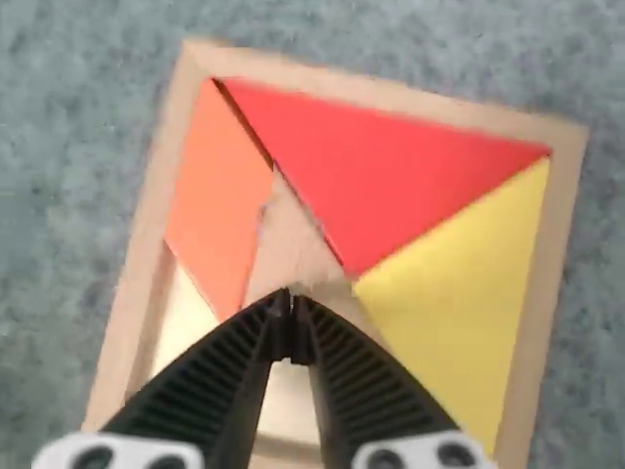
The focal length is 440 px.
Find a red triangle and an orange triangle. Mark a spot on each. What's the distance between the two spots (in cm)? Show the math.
Red triangle: pixel (382, 186), depth ≈ 13.4 cm
Orange triangle: pixel (220, 215), depth ≈ 13.3 cm
Offset in the image plane ≈ 5.0 cm
Depth offset = 13.4 - 13.3 = 0.1 cm
Total distance = sqrt(offset in the image plane^2 + depth offset^2) = sqrt(5.0^2 + 0.1^2) = 5.0 cm
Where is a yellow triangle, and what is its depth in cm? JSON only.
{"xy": [468, 312], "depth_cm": 13.0}
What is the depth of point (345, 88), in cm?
13.7
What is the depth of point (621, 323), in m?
0.135
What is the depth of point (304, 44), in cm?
13.9
